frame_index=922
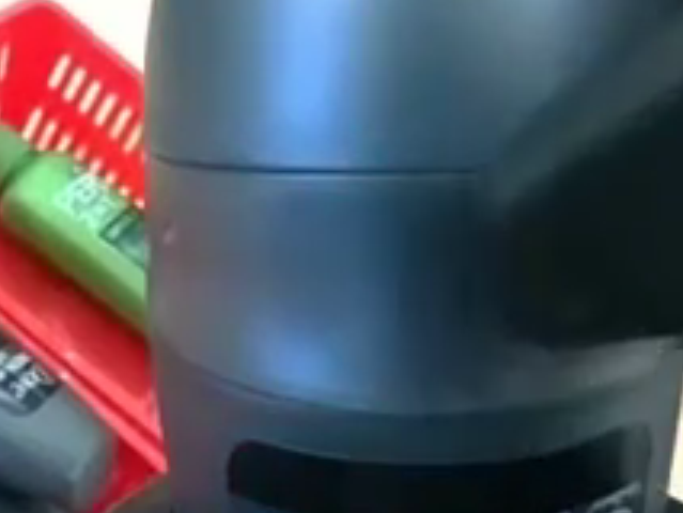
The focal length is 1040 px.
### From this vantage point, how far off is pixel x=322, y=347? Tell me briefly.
The camera is separated from pixel x=322, y=347 by 71 millimetres.

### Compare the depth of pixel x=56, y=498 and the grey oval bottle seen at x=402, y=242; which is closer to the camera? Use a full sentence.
From the camera's viewpoint, the closer of pixel x=56, y=498 and the grey oval bottle seen at x=402, y=242 is the grey oval bottle seen at x=402, y=242.

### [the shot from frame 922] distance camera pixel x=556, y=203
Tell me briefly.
The z-distance from the camera to pixel x=556, y=203 is 63 millimetres.

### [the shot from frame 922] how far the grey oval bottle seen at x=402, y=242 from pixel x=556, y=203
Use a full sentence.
Taking depth into account, the grey oval bottle seen at x=402, y=242 and pixel x=556, y=203 are 10 millimetres apart.

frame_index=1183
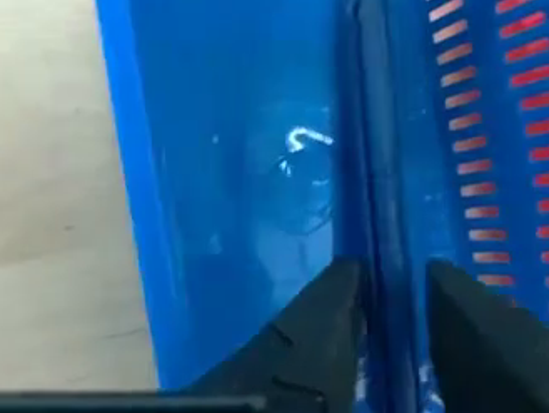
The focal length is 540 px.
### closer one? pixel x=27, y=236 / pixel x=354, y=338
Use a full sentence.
Of pixel x=27, y=236 and pixel x=354, y=338, the one in front from the camera's view is pixel x=354, y=338.

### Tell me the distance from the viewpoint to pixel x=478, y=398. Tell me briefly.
Along the camera's viewing axis, pixel x=478, y=398 is 74 millimetres out.

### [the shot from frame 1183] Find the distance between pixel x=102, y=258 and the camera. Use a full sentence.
From the look of it, pixel x=102, y=258 is 145 millimetres from the camera.

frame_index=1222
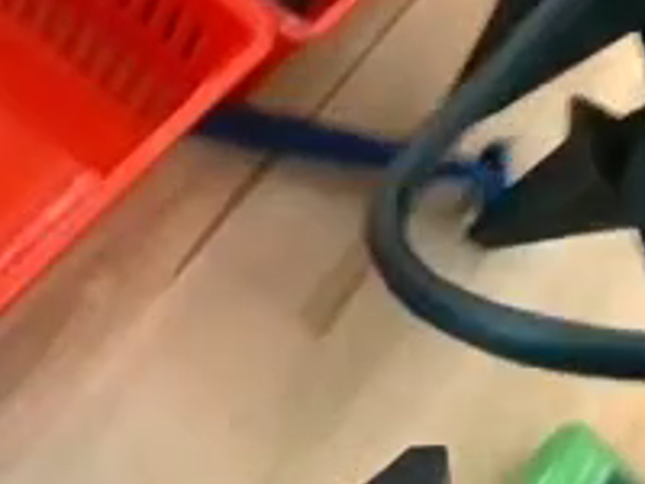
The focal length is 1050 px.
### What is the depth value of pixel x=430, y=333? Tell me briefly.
From the lens, pixel x=430, y=333 is about 354 millimetres away.

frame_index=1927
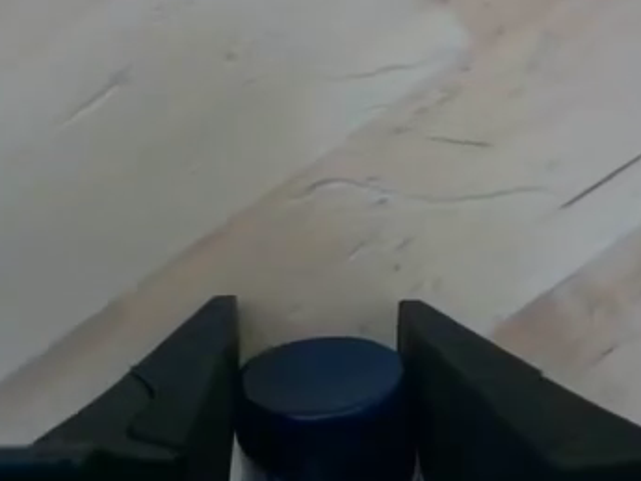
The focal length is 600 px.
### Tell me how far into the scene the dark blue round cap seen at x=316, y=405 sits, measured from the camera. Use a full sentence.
The dark blue round cap seen at x=316, y=405 appears at a camera distance of 86 millimetres.

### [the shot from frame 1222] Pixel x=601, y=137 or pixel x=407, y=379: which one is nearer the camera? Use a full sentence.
Pixel x=601, y=137 and pixel x=407, y=379 differ in depth, and the closer of them is pixel x=601, y=137.

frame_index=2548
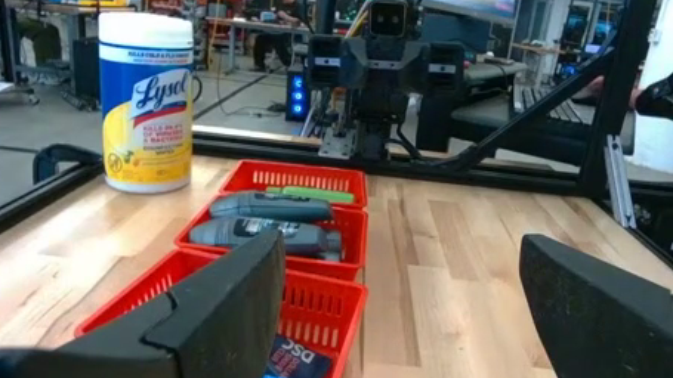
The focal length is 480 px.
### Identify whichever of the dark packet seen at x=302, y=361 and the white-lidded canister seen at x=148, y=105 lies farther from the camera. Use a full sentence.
Of the pair the dark packet seen at x=302, y=361 and the white-lidded canister seen at x=148, y=105, the one farther out is the white-lidded canister.

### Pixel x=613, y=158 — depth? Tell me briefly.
Along the camera's viewing axis, pixel x=613, y=158 is 690 millimetres out.

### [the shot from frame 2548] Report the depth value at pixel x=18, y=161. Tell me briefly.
Pixel x=18, y=161 appears at a camera distance of 2757 millimetres.

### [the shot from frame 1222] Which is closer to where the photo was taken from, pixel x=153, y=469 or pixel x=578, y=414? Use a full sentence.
Out of pixel x=153, y=469 and pixel x=578, y=414, closest to the camera is pixel x=153, y=469.

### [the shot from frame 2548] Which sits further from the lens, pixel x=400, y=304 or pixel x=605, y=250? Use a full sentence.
As for pixel x=605, y=250 and pixel x=400, y=304, the farther away is pixel x=605, y=250.

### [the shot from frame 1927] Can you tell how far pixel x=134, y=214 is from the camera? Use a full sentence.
From the look of it, pixel x=134, y=214 is 110 millimetres from the camera.

